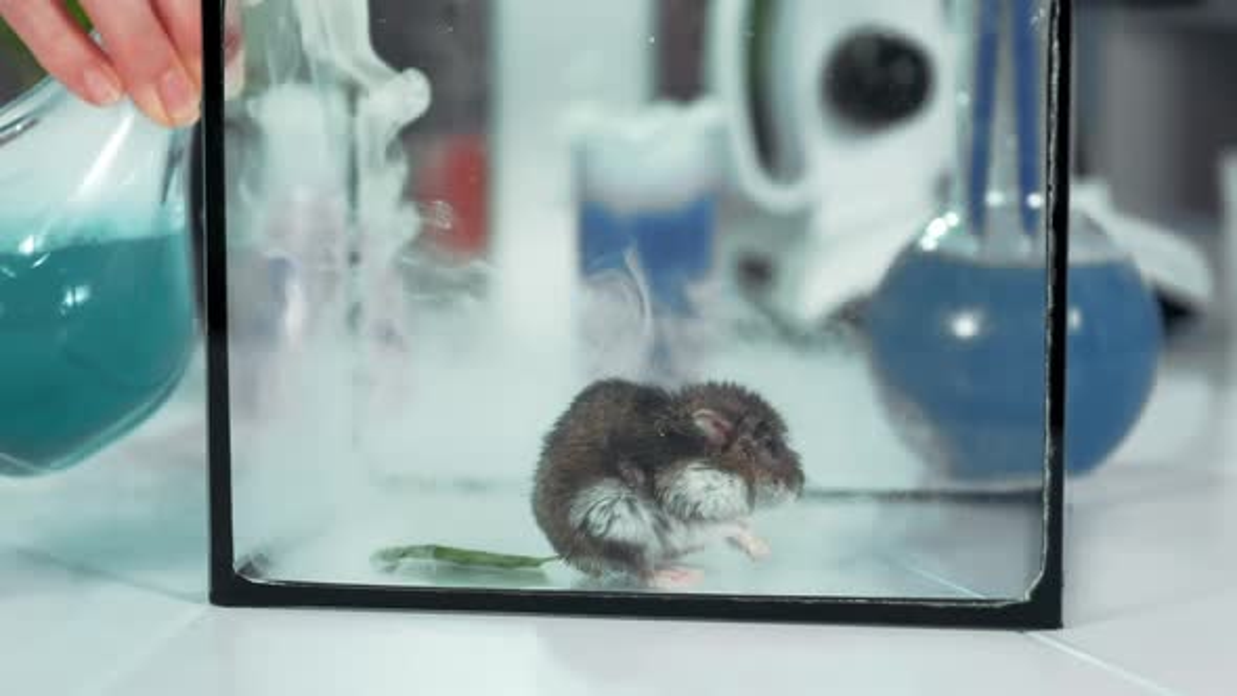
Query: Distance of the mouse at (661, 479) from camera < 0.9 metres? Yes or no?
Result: Yes
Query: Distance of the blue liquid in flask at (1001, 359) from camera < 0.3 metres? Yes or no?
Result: No
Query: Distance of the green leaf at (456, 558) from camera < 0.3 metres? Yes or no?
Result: No
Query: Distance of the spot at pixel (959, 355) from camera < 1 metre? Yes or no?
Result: Yes
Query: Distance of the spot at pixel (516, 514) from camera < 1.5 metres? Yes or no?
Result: Yes
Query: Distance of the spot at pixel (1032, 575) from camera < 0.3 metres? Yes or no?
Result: No
